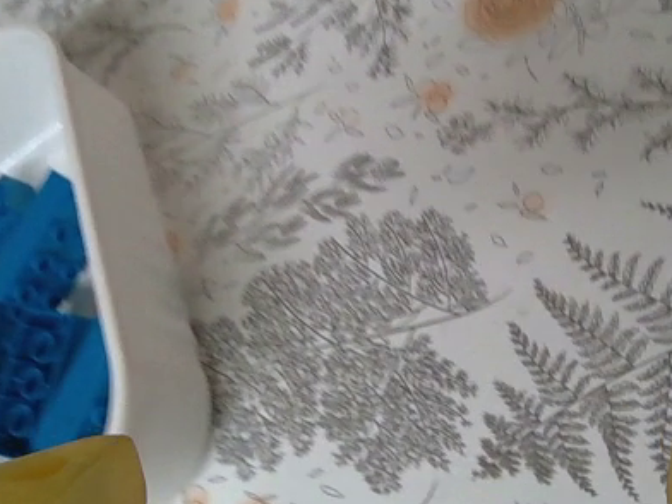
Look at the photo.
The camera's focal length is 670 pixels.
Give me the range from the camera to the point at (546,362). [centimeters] about 23.0 centimetres
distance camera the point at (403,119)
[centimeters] about 28.4 centimetres
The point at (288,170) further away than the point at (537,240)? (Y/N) Y
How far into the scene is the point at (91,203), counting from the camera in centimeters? about 26.5 centimetres
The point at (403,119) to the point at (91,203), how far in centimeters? about 13.0 centimetres
